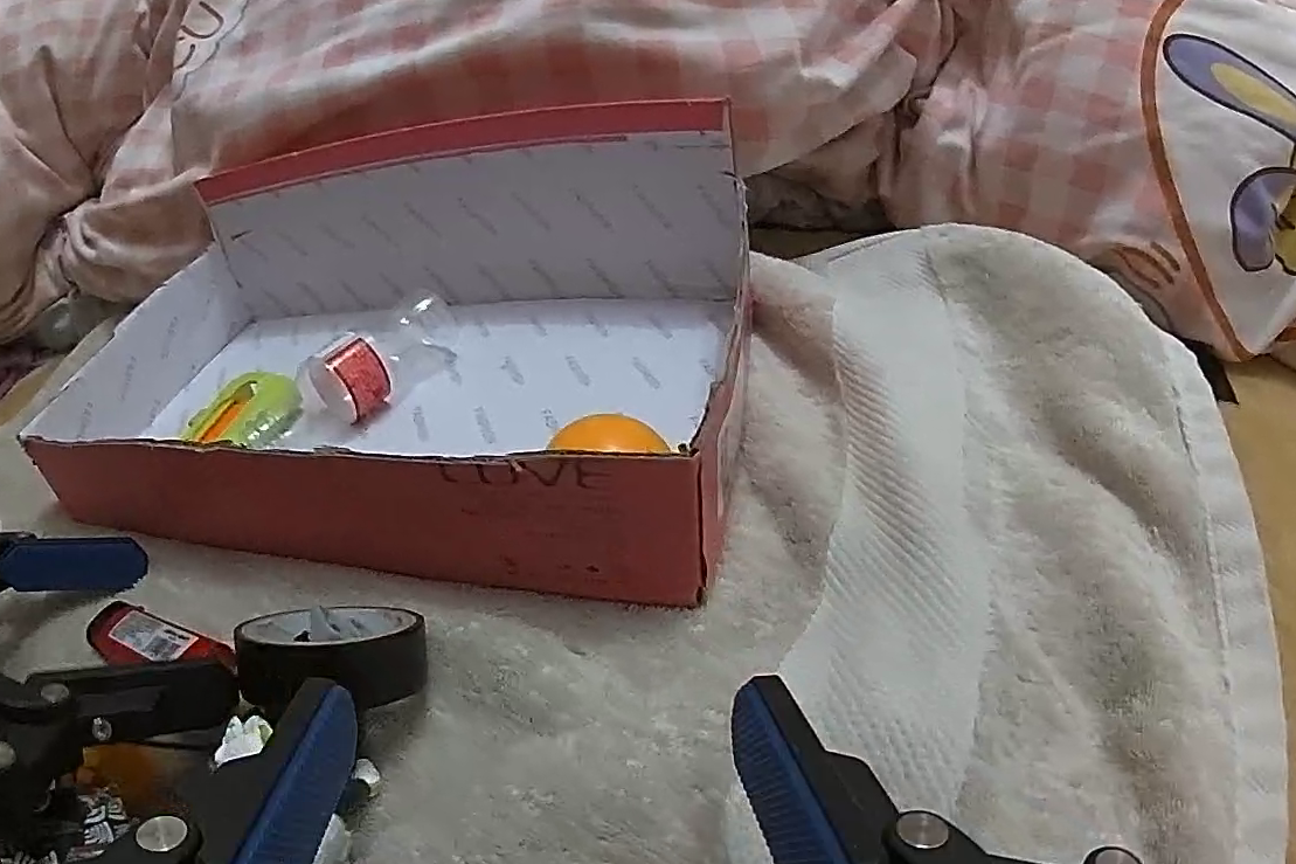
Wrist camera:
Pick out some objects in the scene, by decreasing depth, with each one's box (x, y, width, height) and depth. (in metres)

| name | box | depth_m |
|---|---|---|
| clear plastic bottle | [297, 291, 159, 136] | 0.262 |
| red cardboard box | [21, 102, 727, 504] | 0.190 |
| orange ball | [549, 413, 122, 42] | 0.190 |
| black tape roll | [234, 606, 194, 114] | 0.156 |

